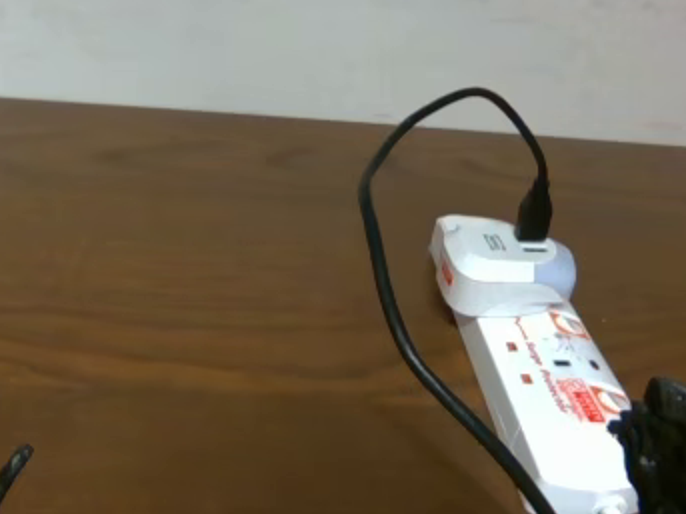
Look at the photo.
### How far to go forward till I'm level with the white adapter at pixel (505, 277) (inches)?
8.9 inches.

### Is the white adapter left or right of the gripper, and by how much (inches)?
4.4 inches right.

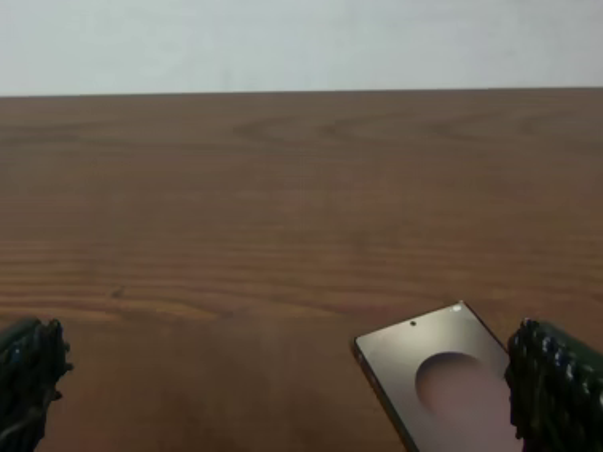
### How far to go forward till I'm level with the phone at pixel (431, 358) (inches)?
5.4 inches.

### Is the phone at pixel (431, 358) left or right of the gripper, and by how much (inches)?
3.1 inches right.

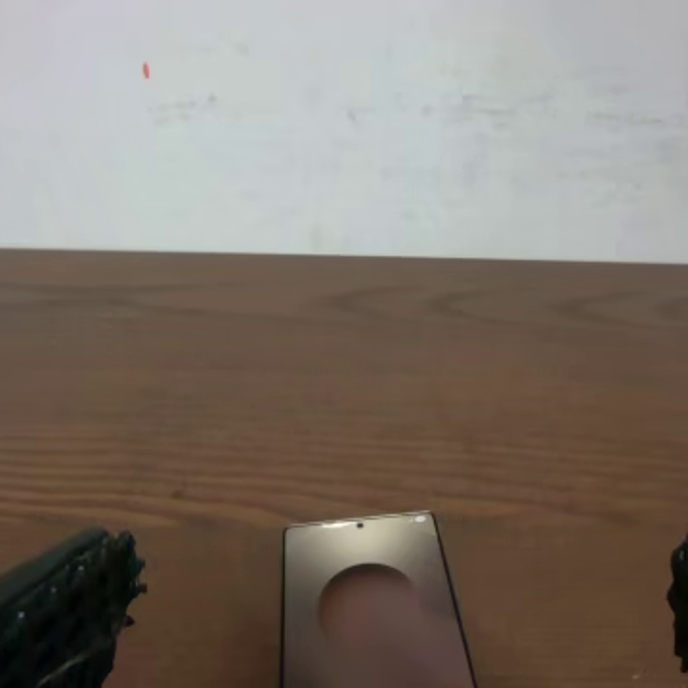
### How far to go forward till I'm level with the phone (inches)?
4.4 inches.

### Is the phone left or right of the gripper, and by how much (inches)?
0.5 inches left.

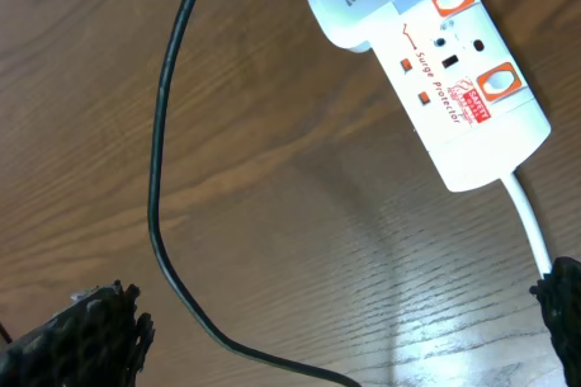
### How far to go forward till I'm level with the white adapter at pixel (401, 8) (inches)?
6.0 inches.

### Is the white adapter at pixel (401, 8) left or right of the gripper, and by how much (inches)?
1.5 inches right.

